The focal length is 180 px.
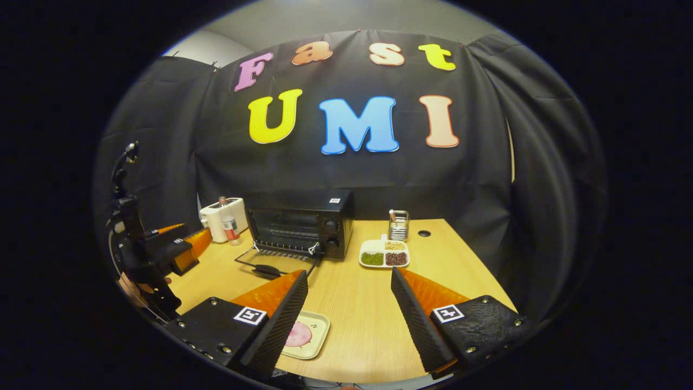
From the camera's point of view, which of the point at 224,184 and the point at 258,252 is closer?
the point at 258,252

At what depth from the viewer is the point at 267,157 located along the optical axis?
752 mm

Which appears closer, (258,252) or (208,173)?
(258,252)

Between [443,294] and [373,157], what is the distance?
66.0cm

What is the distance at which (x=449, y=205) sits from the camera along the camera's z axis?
0.696 metres

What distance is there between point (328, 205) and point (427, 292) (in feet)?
1.419

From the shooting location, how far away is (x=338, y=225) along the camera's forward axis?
46.7cm

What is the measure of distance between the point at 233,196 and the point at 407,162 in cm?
93.6

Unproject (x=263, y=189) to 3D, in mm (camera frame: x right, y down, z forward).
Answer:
(-425, -50, 793)

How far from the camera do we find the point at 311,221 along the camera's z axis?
1.948ft

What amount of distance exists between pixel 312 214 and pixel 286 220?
202 millimetres

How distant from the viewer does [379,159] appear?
689mm

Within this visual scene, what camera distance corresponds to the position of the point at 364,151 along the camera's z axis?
0.689 meters

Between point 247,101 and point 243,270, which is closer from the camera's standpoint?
point 243,270

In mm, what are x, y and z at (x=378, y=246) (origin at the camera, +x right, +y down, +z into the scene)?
(100, 181, 558)

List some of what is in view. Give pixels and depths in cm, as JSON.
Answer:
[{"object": "oven", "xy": [300, 225], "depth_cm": 61.2}]

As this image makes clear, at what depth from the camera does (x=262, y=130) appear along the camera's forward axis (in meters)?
0.721

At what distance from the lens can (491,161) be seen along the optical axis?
0.596 metres
